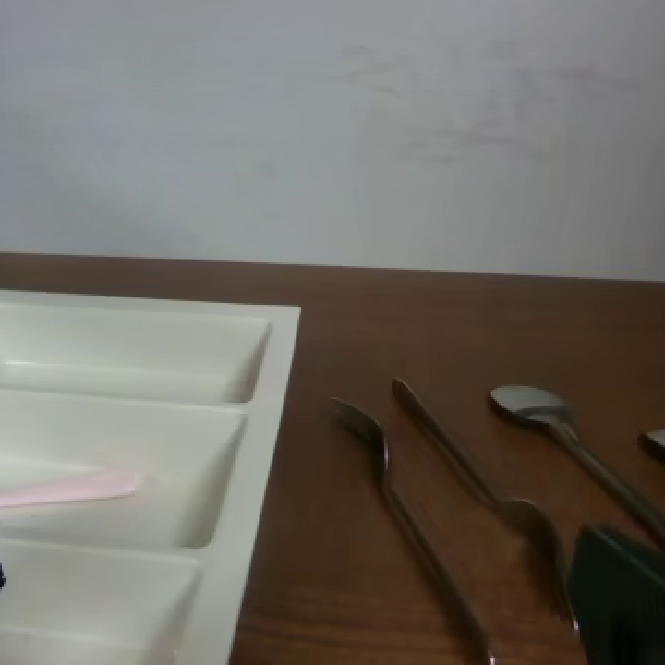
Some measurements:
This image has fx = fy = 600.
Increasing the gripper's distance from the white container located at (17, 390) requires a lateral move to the right.
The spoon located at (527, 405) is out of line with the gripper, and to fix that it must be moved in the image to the left.
